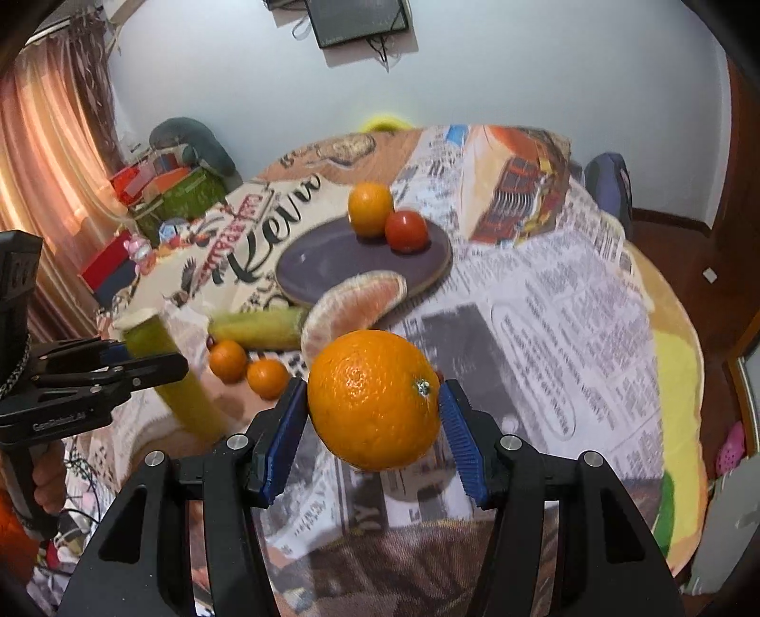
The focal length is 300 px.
### Is the red tomato at column 404, row 228 narrow enough for the jaws at an opening of 0.1 meters? Write 1 for yes and 0 for no.
1

### Against the peeled citrus segment at column 355, row 305, is the purple plate at column 328, row 253 nearer to or farther from the camera? Reply closer or farther.
Farther.

### Given the location of the red tomato at column 404, row 228, what camera-frame translation (left/right, up/down, forward/back) would bring the purple plate at column 328, row 253 to it?
Right by 0.087 meters, then up by 0.019 meters, then back by 0.044 meters.

